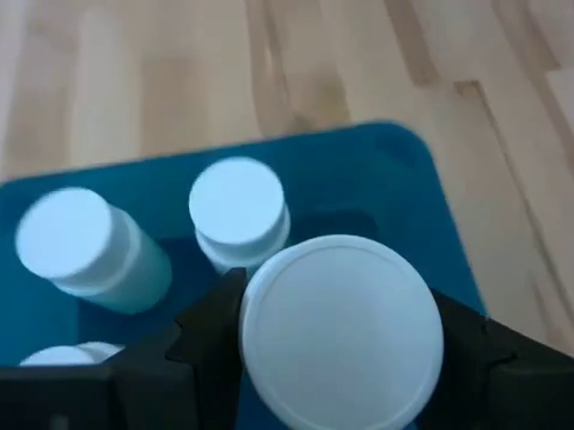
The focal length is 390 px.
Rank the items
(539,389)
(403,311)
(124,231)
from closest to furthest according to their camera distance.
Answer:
(539,389), (403,311), (124,231)

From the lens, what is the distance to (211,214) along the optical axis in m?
0.15

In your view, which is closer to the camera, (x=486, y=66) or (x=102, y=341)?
(x=102, y=341)

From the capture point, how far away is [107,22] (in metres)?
0.29

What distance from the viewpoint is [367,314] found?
0.07m

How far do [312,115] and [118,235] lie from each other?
0.15 m

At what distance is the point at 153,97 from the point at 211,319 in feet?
0.74

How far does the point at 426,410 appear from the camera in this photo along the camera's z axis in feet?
0.26

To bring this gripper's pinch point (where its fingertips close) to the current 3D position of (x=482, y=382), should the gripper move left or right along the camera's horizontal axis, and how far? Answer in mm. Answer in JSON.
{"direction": "right", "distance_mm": 22}

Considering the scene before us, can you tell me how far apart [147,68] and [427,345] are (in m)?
0.27

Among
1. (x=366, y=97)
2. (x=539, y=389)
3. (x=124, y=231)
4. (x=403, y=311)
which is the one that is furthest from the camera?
(x=366, y=97)

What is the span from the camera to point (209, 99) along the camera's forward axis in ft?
0.85

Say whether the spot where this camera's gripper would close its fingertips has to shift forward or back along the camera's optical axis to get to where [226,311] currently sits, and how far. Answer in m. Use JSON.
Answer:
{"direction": "back", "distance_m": 0.031}

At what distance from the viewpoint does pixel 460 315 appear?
0.08 metres

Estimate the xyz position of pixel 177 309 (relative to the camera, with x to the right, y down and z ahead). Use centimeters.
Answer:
(-5.7, 5.0, 20.2)

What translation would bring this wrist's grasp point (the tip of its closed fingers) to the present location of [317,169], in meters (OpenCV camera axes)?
(0.005, -0.042, 0.072)

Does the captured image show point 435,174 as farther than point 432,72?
No

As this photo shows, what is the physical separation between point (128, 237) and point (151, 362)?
0.11m

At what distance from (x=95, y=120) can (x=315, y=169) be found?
0.16m

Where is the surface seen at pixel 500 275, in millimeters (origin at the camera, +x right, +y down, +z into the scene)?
(114, 32, 207)

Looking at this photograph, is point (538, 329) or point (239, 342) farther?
point (538, 329)

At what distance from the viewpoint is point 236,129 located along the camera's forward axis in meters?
0.25

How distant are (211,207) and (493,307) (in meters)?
0.15

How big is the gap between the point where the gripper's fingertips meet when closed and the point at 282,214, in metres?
0.04

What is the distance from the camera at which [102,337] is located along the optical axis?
0.650 ft

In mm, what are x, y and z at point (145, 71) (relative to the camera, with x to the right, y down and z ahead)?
(-100, -102, 272)

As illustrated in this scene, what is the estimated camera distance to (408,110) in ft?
0.82
